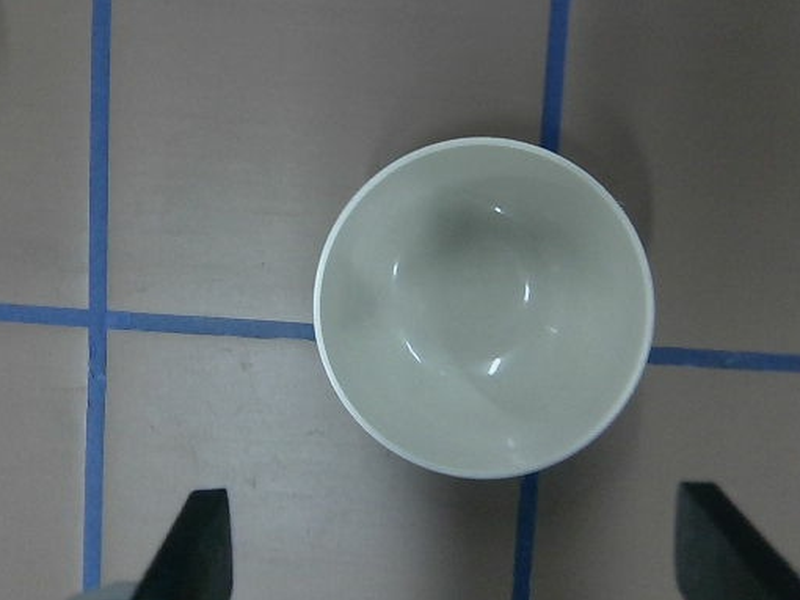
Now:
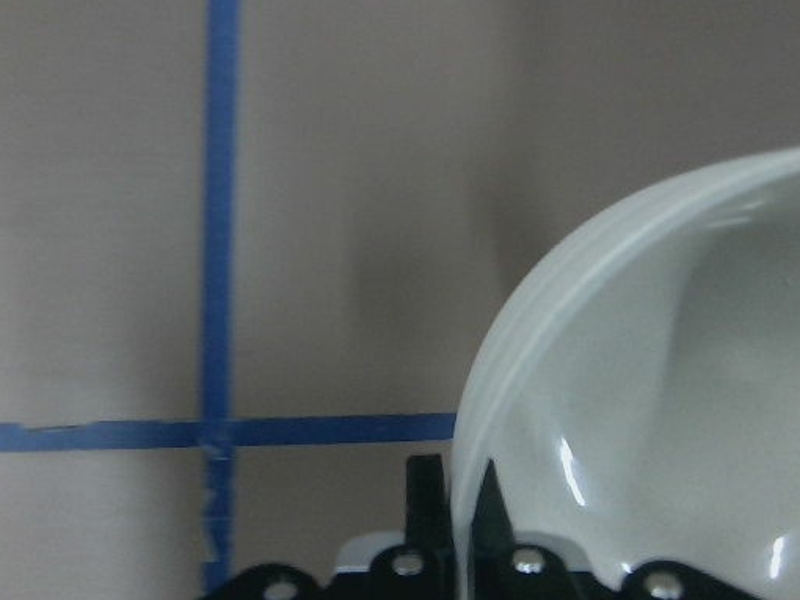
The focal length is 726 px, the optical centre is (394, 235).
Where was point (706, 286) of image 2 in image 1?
out of view
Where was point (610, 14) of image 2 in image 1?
out of view
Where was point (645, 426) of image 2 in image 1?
out of view
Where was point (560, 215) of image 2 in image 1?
out of view
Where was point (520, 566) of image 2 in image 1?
on the gripper
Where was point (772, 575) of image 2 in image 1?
out of view
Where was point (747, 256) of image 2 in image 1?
out of view
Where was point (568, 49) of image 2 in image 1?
out of view
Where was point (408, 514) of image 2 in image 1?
on the gripper
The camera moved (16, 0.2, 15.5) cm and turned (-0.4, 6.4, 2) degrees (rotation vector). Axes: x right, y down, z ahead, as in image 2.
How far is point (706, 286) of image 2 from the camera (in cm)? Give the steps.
In image 1: out of view, so can't triangulate
Depth by eye ~ 19.9 cm
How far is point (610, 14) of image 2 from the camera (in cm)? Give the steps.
In image 1: out of view, so can't triangulate
Depth by eye ~ 23.2 cm
